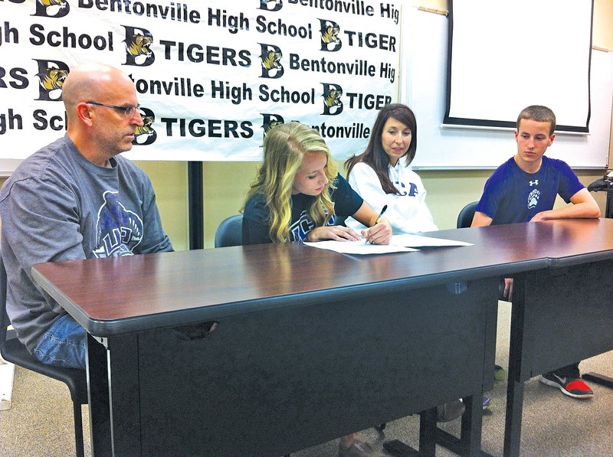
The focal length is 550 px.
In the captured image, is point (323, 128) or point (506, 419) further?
point (323, 128)

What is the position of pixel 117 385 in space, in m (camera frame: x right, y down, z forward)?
(-0.33, 0.27, 0.97)

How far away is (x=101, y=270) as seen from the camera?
45.9 inches

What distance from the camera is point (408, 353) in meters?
1.37

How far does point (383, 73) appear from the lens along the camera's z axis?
296 cm

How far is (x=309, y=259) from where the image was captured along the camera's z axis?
1.33 metres

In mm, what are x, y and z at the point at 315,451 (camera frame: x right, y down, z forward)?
(28, 701, 1742)

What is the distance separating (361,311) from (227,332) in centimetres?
34

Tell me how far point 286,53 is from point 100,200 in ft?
4.76

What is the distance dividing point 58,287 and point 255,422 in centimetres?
47

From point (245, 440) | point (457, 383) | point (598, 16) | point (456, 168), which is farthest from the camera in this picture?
point (598, 16)

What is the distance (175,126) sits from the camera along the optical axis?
2.40m

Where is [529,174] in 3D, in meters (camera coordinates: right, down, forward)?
(0.95, -0.23, 2.36)

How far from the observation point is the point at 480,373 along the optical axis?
1.51 m

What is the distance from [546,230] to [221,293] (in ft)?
4.52

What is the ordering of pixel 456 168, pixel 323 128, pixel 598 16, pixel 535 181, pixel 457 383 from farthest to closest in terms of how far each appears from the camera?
1. pixel 598 16
2. pixel 456 168
3. pixel 323 128
4. pixel 535 181
5. pixel 457 383

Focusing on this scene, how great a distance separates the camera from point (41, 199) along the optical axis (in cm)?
128

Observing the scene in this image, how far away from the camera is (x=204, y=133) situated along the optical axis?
2.48m

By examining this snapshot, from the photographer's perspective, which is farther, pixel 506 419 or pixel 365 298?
pixel 506 419

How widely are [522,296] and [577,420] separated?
74 cm

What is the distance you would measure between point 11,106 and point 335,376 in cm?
165

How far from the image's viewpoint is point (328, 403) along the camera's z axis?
125 centimetres

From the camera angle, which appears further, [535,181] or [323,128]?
[323,128]
